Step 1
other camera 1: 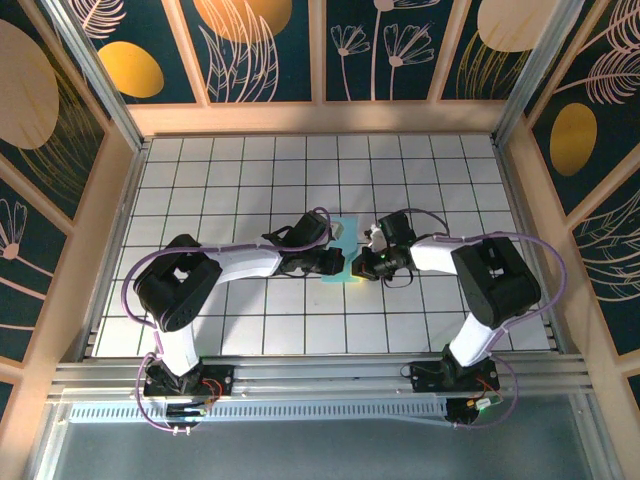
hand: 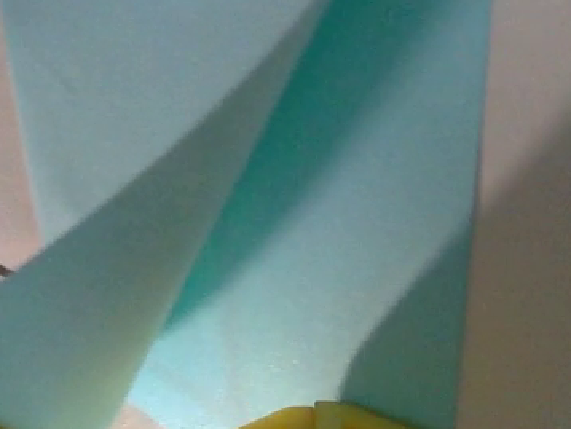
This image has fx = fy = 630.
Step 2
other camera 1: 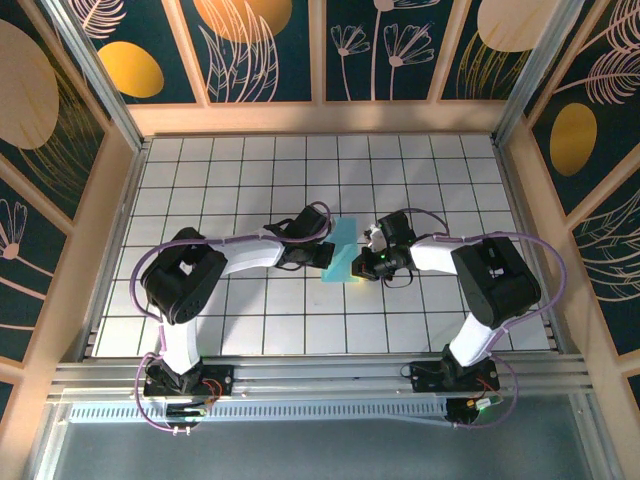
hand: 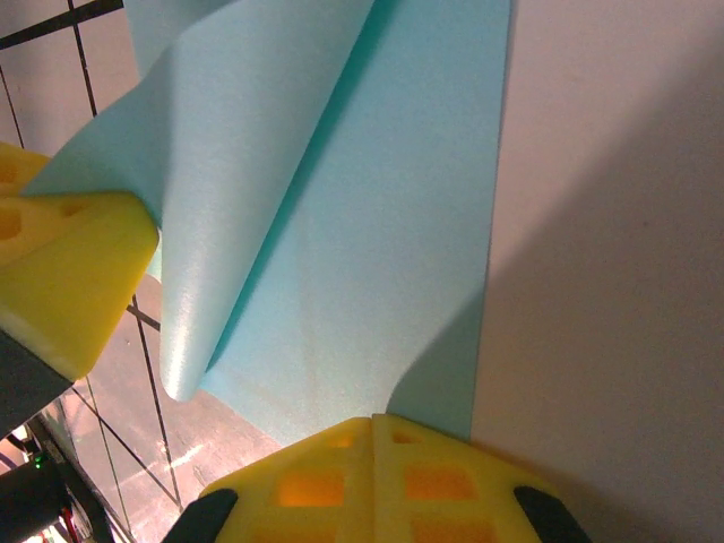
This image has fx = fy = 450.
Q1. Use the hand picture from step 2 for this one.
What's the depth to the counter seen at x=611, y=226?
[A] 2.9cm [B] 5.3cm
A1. B

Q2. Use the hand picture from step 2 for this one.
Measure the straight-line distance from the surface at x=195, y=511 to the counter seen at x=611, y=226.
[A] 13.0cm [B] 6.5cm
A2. B

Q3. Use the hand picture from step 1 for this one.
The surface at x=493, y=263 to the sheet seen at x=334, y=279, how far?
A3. 2.4cm

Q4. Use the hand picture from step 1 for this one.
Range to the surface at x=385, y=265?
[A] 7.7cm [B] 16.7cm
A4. A

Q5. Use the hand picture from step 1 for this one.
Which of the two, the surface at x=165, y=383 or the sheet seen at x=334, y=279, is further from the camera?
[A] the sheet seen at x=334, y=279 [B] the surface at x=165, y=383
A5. B

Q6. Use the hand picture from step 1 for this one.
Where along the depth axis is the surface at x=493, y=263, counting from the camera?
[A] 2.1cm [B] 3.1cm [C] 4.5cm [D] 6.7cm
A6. D

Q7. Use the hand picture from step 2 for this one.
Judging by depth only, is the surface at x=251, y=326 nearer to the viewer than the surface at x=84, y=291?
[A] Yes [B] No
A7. B

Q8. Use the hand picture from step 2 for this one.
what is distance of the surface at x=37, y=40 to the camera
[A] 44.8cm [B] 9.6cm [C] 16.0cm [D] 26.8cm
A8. C

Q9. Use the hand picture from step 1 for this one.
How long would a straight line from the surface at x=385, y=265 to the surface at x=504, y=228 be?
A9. 1.7cm

